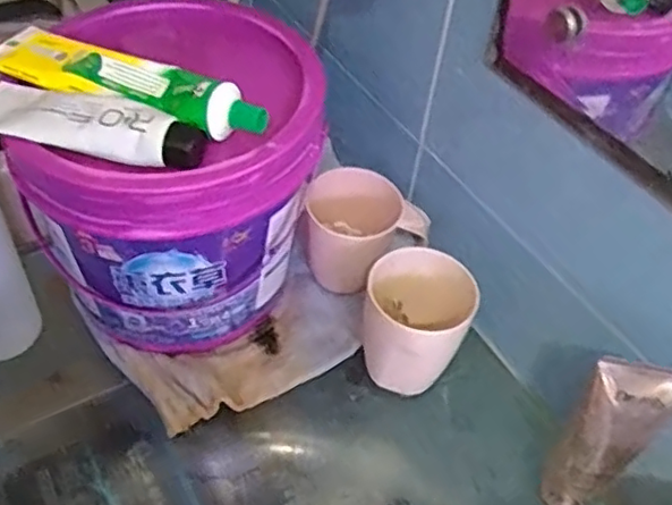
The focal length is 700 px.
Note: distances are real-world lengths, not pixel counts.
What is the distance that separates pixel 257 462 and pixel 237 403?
0.188 ft

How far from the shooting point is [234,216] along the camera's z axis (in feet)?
1.48

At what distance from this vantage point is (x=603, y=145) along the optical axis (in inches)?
17.01

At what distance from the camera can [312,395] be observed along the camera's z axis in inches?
22.39

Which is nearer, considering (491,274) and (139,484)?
(139,484)

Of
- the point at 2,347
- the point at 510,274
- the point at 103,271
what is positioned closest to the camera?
the point at 103,271

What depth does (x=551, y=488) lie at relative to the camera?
52.2 cm

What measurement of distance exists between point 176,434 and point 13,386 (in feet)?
0.49

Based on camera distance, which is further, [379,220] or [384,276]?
[379,220]

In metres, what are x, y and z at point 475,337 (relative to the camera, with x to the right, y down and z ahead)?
(0.110, 0.067, 0.570)

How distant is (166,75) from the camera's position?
1.554ft

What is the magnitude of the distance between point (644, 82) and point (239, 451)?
1.527 ft

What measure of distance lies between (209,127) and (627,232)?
10.56 inches

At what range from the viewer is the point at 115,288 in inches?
19.77

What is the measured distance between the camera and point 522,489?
544mm

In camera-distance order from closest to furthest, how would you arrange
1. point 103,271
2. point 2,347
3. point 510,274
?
point 103,271
point 2,347
point 510,274

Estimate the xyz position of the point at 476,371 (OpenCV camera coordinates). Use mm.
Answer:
(110, 94, 567)

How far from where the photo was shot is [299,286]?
2.059ft

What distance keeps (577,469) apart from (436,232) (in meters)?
0.23

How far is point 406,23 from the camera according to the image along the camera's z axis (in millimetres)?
555

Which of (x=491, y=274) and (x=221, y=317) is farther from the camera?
(x=491, y=274)

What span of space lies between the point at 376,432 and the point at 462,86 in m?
0.28

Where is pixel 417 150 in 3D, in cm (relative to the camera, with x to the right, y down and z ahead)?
(6.9, -8.7, 60.6)
